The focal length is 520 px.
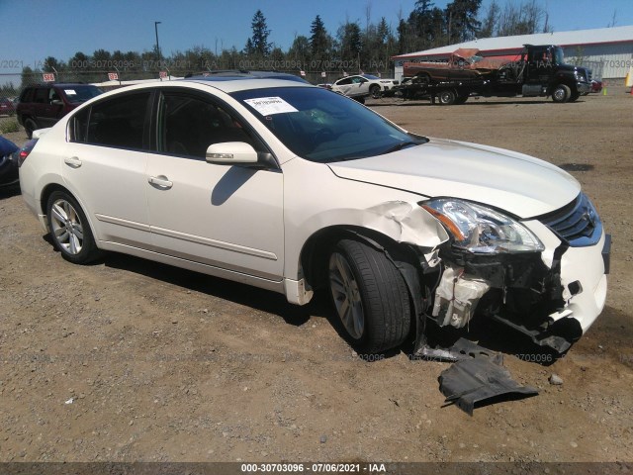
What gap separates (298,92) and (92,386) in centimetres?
260

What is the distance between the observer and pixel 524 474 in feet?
7.58

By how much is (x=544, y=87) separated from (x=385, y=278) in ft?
77.4

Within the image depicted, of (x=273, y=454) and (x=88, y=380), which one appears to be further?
(x=88, y=380)

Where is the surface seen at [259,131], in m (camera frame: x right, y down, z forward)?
(-0.38, -0.72, 3.51)

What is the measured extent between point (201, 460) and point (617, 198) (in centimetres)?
603

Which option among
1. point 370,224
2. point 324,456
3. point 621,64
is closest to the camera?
point 324,456

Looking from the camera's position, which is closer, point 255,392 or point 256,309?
point 255,392

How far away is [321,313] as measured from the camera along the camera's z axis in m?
3.89

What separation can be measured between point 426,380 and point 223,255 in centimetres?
162

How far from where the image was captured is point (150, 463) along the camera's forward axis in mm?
2475

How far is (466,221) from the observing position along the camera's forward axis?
2.77 meters

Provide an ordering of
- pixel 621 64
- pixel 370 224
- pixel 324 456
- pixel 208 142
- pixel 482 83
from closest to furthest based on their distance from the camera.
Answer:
pixel 324 456 < pixel 370 224 < pixel 208 142 < pixel 482 83 < pixel 621 64

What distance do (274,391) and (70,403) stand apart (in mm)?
1168

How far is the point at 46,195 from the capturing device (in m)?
5.03

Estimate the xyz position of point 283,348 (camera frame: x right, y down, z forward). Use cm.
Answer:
(-22, 73, 342)

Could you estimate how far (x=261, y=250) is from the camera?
136 inches

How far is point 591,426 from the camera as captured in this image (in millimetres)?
2586

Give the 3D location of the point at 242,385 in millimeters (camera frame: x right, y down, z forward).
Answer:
(-434, 870, 3051)

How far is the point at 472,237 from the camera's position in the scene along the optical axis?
2.71 meters

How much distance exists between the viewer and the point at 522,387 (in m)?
2.80

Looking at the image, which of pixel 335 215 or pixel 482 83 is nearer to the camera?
pixel 335 215

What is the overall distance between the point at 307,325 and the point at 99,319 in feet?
5.28
